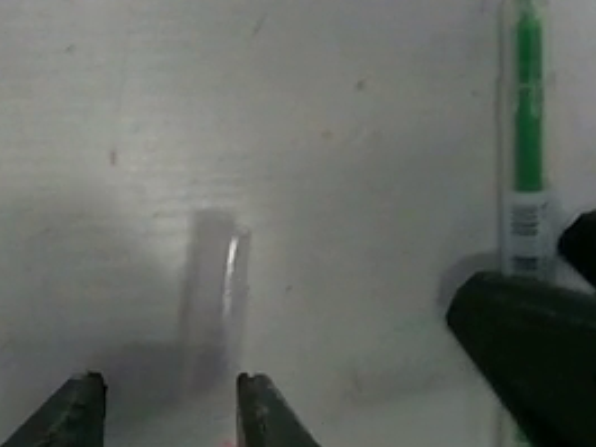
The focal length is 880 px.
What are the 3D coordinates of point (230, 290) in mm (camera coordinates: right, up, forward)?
(-12, -12, 154)

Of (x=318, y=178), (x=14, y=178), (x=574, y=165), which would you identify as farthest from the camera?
(x=574, y=165)

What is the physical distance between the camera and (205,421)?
0.160 meters

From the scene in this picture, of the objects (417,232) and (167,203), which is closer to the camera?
(167,203)

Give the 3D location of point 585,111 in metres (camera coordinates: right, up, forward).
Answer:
(0.055, 0.022, 0.175)

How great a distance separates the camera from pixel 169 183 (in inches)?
5.65

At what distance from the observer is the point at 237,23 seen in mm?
141

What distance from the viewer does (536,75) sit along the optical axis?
16.5 cm

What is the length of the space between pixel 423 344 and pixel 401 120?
46mm

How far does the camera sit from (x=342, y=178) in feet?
0.515

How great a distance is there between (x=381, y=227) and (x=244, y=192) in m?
0.029

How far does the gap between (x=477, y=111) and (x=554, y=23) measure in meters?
0.021

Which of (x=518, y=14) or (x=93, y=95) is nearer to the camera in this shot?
(x=93, y=95)

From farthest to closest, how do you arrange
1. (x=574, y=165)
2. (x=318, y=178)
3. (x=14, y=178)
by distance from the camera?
1. (x=574, y=165)
2. (x=318, y=178)
3. (x=14, y=178)

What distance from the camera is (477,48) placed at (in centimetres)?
16.1

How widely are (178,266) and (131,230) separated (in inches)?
0.43

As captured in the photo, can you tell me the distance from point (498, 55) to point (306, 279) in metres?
0.053

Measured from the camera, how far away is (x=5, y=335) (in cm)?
13.9

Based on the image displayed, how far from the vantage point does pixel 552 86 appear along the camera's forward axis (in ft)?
0.556

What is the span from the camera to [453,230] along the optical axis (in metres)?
0.170

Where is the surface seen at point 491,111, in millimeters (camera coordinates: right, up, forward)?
(35, 21, 166)

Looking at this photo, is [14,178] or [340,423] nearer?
[14,178]

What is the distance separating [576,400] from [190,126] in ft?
0.248
